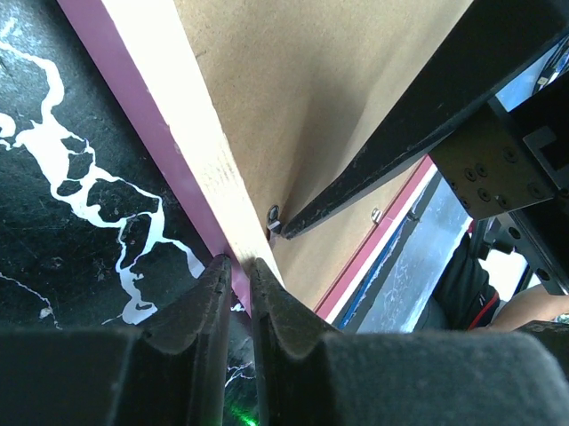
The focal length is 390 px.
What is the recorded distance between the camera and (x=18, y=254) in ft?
0.30

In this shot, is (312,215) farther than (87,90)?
Yes

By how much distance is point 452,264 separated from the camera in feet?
3.48

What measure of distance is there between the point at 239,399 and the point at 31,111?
8.36 inches

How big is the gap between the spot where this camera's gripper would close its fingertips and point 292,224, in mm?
31

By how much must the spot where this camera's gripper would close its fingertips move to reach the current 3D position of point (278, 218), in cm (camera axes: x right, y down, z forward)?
(1.5, -1.7, 2.3)

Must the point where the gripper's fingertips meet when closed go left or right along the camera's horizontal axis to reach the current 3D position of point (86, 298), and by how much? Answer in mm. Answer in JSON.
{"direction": "left", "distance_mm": 43}

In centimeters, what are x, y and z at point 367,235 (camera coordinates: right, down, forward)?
(5.8, 1.6, 27.8)

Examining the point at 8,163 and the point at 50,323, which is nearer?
the point at 8,163

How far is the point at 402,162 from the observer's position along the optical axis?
13.8cm

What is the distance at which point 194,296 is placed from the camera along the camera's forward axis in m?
0.10

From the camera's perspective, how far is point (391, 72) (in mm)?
205

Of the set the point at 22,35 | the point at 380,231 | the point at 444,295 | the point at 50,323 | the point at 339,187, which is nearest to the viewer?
the point at 22,35

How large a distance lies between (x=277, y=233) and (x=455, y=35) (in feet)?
0.33

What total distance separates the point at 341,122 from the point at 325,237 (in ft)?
0.22

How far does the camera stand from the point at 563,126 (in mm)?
137

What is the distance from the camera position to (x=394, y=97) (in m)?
0.22

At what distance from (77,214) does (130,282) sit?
0.114 ft

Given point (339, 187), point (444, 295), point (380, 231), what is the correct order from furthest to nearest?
1. point (444, 295)
2. point (380, 231)
3. point (339, 187)

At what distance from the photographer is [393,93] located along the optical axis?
0.711 ft

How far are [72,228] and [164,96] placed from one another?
0.05 metres

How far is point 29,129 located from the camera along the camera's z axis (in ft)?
0.27

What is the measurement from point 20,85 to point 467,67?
0.381 ft

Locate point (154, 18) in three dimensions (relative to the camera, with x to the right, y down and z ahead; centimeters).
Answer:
(-2.7, -4.1, 7.9)

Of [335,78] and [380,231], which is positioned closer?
[335,78]

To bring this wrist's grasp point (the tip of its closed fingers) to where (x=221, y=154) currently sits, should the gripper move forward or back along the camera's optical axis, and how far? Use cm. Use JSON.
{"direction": "back", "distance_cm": 3.8}

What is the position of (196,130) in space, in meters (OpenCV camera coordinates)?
(-0.023, -0.022, 0.099)
